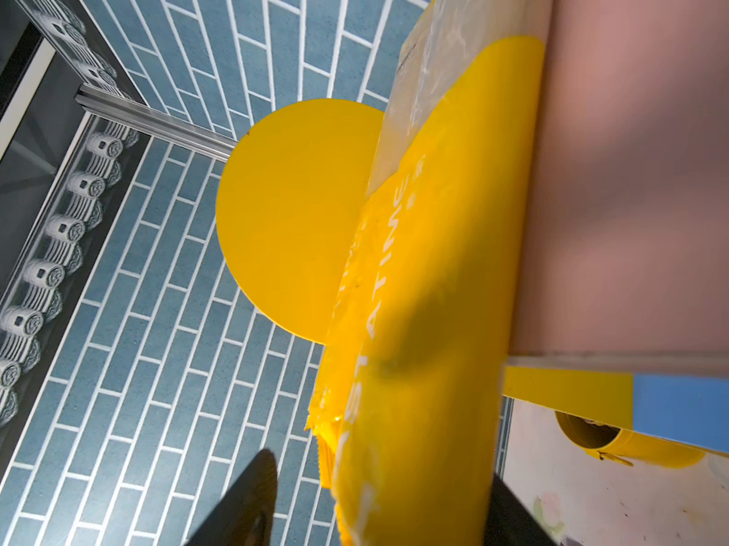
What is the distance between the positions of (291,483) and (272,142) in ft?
1.80

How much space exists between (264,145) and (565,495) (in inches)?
23.67

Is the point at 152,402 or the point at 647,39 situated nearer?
the point at 647,39

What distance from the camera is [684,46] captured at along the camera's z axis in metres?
0.06

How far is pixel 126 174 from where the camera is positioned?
567mm

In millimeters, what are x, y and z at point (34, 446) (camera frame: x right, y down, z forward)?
(-518, 254, 468)

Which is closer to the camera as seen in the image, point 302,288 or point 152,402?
point 302,288

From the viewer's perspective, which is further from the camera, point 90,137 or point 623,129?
point 90,137

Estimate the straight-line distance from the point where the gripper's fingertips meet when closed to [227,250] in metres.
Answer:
0.18

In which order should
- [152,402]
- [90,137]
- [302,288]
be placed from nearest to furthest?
[302,288]
[152,402]
[90,137]

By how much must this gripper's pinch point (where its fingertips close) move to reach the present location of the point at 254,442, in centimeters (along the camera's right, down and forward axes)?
(-19.5, 23.3, 45.1)

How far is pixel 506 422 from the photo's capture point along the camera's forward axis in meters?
0.62

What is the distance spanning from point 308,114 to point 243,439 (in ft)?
1.70

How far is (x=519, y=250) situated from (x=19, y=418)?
73.3 centimetres

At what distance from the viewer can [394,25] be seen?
31.7cm

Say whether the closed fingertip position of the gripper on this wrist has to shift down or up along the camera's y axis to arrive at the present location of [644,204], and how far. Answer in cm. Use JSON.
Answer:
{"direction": "up", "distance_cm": 6.5}

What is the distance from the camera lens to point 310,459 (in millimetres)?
562

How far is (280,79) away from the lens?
423mm

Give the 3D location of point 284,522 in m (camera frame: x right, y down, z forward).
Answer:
(-0.143, 0.417, 0.534)

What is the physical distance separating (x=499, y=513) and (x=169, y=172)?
0.69 meters

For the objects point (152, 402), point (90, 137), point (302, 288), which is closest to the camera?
point (302, 288)

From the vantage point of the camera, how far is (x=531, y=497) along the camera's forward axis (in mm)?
516

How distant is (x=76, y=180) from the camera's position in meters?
0.55

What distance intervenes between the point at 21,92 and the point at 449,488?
223.0cm

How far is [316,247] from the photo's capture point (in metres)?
0.24

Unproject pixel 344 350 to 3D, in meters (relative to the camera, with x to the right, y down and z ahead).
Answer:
(-0.011, 0.040, 0.166)

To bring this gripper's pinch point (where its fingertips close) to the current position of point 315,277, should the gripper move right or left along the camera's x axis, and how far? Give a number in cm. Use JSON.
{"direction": "left", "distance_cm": 3.5}
